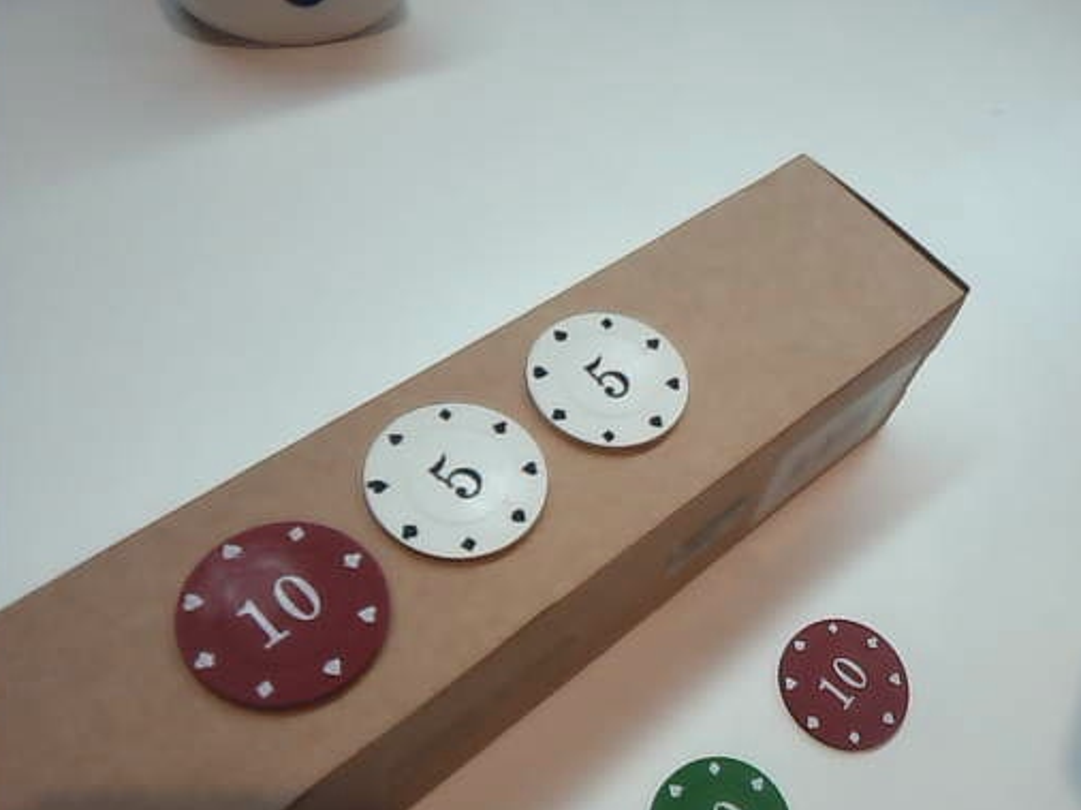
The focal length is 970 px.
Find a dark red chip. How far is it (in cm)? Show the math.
Location: (283, 616)
Edge pixels: (260, 526), (304, 705)
Size in the image = sqrt((304 - 260)^2 + (705 - 526)^2) = 184 px
Actual size ≈ 3.8 cm
Distance from the camera = focal length * actual size / size in the image = 970 * 3.8 / 184 = 20.0 cm
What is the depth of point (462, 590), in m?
0.200
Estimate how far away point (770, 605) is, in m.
0.287
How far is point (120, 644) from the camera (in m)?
0.182
